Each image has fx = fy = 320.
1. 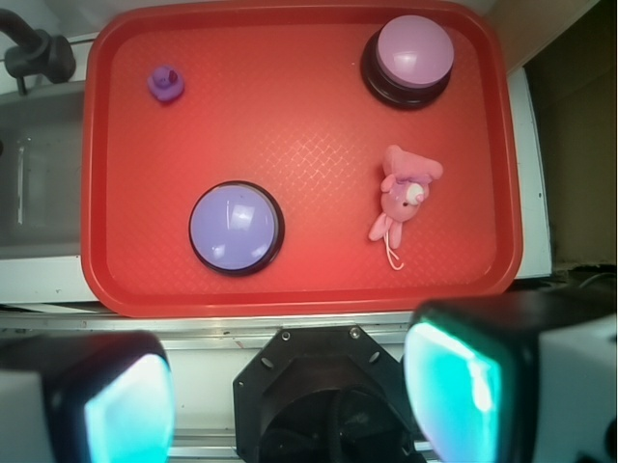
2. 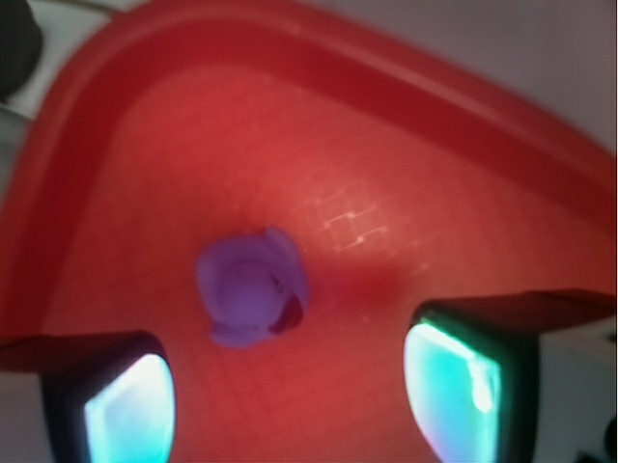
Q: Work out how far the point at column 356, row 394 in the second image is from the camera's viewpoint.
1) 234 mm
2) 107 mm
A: 2
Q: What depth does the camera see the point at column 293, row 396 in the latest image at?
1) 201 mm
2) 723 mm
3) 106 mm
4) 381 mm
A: 3
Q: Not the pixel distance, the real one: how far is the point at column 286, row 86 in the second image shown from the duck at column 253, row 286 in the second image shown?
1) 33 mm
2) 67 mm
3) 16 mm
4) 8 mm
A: 2
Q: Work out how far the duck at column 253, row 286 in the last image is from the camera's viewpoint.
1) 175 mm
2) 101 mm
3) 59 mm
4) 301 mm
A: 2
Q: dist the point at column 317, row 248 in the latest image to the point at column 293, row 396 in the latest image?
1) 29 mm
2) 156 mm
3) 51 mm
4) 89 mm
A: 3
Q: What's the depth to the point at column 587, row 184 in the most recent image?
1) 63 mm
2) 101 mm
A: 2
